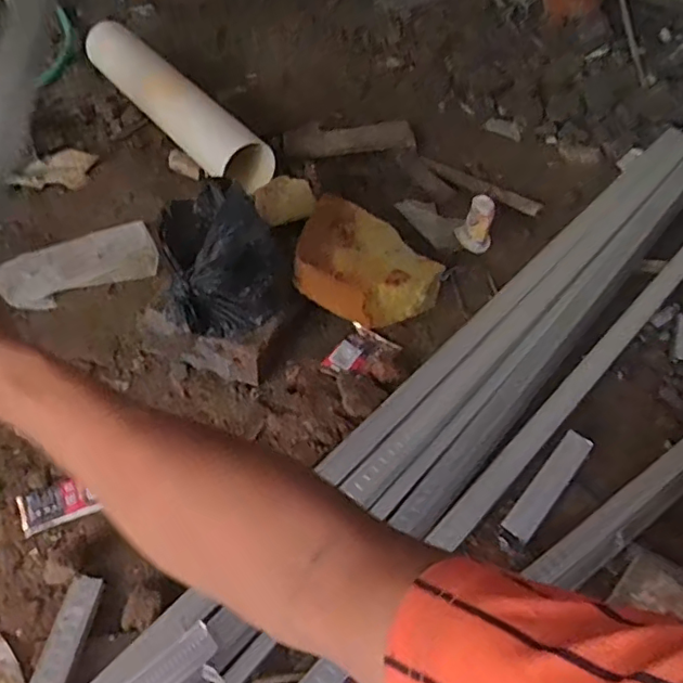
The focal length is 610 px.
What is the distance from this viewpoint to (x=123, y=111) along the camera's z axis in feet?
4.482

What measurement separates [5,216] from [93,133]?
0.940 feet

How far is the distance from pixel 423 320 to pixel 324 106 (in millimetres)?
681

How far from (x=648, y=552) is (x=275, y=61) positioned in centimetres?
127.5

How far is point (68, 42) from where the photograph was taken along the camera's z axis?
1.530 m

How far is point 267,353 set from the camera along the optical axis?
0.907m

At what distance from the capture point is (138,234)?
1077 mm

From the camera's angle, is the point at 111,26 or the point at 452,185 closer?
the point at 452,185

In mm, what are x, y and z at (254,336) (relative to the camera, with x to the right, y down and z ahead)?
(-127, -7, 889)

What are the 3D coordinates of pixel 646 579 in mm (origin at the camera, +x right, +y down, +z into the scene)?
(342, 267, 685)

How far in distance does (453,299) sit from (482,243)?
5.48 inches

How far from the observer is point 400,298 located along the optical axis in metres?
0.954

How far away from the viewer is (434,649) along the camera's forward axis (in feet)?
0.737

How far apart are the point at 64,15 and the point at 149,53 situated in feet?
1.263

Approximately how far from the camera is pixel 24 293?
0.992 meters

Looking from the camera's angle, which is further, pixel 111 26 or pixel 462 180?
pixel 111 26

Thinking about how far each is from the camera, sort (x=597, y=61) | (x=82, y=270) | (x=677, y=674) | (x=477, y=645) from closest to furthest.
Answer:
(x=677, y=674), (x=477, y=645), (x=82, y=270), (x=597, y=61)

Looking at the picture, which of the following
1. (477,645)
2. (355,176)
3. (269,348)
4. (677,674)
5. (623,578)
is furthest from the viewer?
(355,176)

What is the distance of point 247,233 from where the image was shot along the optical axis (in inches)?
33.92

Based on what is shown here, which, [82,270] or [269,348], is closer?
[269,348]

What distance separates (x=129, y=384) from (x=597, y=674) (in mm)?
823

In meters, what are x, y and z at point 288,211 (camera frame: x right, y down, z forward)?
(-0.095, -0.234, 1.104)

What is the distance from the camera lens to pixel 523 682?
0.669 ft
